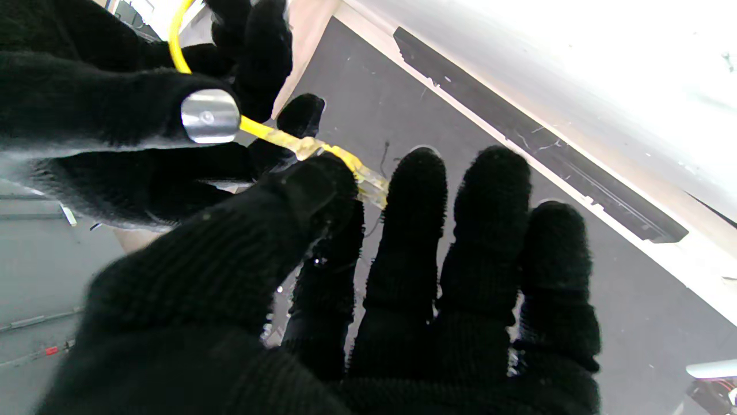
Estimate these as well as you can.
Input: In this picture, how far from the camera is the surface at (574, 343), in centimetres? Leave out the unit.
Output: 9.1
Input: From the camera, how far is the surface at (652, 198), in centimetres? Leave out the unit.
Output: 46.6
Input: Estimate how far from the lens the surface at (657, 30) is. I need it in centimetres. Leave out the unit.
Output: 18.9
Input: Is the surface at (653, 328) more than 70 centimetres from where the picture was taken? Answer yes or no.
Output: no
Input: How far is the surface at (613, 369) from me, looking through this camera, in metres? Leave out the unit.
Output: 0.500
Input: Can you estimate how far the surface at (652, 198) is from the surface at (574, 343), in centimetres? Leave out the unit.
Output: 52.8
